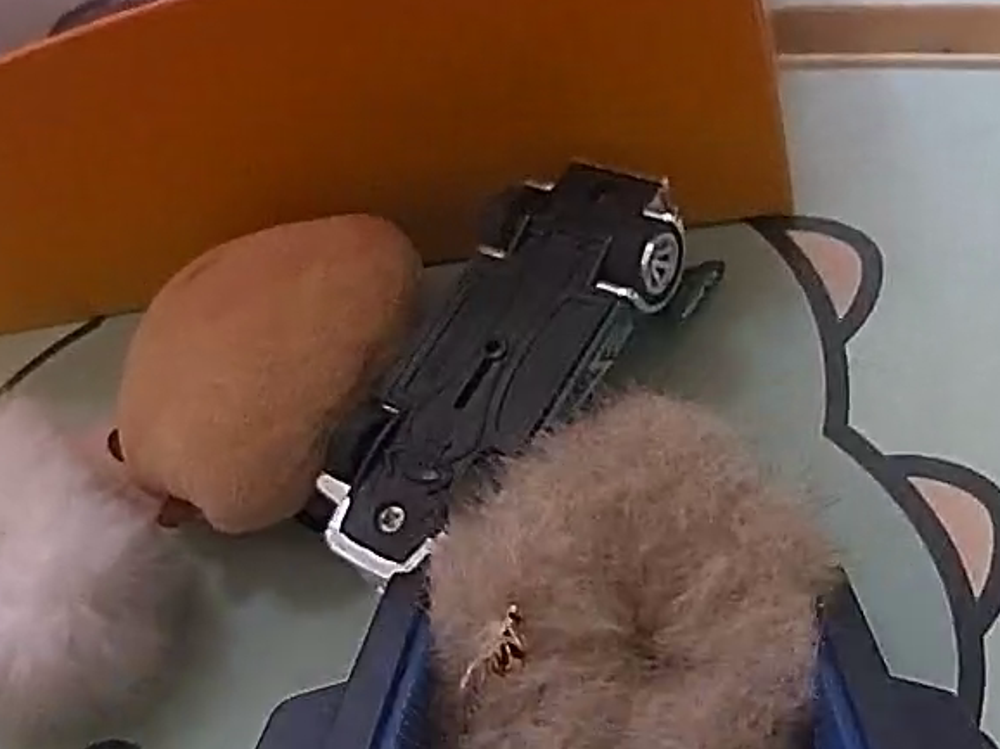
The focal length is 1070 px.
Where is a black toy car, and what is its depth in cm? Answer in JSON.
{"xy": [516, 381], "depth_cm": 14.1}
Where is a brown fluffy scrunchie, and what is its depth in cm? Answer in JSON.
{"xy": [637, 692], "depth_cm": 10.5}
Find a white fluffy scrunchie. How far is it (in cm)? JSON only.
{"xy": [32, 571], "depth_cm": 13.2}
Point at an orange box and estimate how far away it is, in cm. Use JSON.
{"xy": [274, 139], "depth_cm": 16.4}
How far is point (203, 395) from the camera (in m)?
0.143
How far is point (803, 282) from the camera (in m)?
0.172
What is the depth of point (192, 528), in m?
0.166
